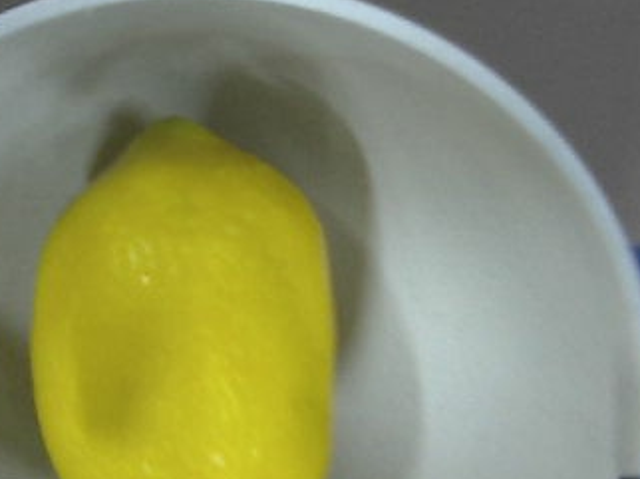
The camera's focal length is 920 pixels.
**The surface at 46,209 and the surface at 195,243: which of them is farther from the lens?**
The surface at 46,209

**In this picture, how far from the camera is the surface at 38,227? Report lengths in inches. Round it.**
8 inches

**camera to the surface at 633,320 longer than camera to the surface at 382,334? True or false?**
False

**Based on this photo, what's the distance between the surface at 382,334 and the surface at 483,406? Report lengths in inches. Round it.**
1 inch

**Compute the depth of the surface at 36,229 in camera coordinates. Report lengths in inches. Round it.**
8 inches

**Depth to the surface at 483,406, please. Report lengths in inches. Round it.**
8 inches

